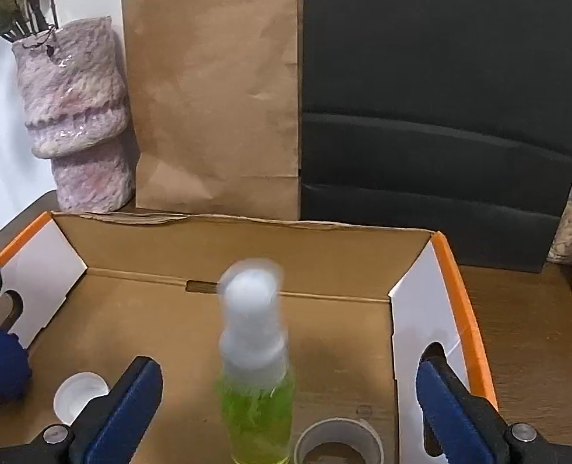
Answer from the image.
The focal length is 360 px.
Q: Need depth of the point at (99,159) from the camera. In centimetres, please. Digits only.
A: 37.5
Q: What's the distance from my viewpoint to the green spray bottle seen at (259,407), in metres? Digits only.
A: 0.113
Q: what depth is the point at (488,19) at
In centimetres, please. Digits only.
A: 20.5
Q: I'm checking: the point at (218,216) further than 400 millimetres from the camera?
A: no
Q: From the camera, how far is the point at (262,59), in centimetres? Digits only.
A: 30.6
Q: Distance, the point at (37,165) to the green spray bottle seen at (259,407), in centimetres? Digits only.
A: 59.9
